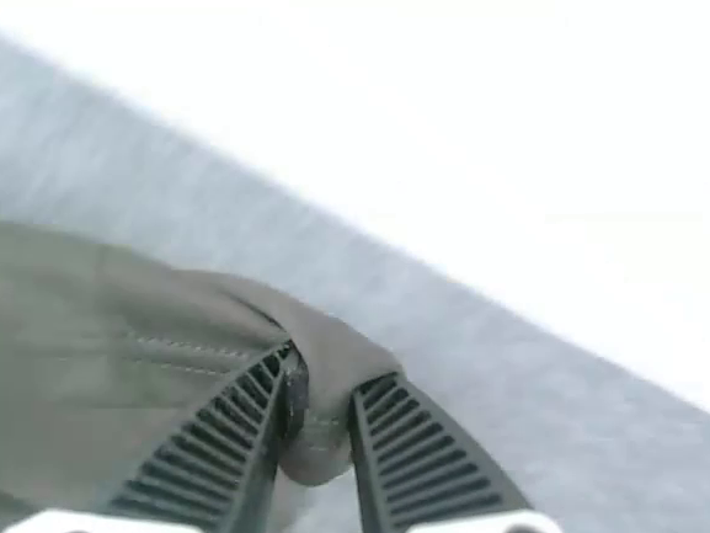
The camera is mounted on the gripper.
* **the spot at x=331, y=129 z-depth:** 42.7cm
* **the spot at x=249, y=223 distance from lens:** 42.4cm
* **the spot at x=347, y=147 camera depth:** 43.2cm
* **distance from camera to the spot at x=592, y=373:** 48.4cm
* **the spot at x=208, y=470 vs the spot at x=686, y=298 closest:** The spot at x=208, y=470
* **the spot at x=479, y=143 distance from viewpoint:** 40.4cm
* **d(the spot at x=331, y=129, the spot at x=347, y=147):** 1.8cm
